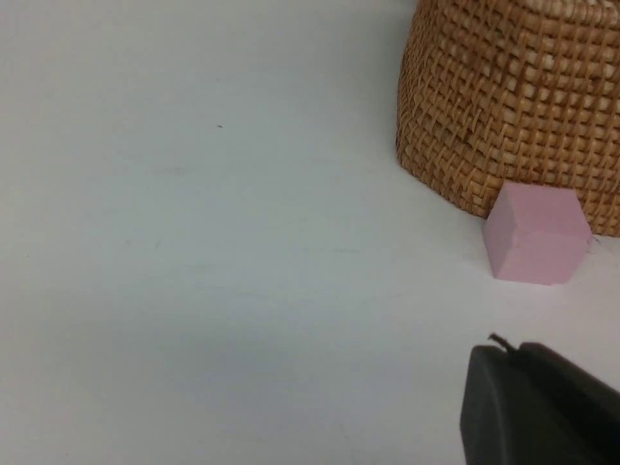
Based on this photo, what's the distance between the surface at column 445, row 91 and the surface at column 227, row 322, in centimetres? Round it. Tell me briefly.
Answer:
About 17 centimeters.
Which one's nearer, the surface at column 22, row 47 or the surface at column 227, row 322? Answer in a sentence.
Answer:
The surface at column 227, row 322 is nearer the lens.
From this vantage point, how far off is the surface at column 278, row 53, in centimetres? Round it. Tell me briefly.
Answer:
Roughly 47 centimeters.
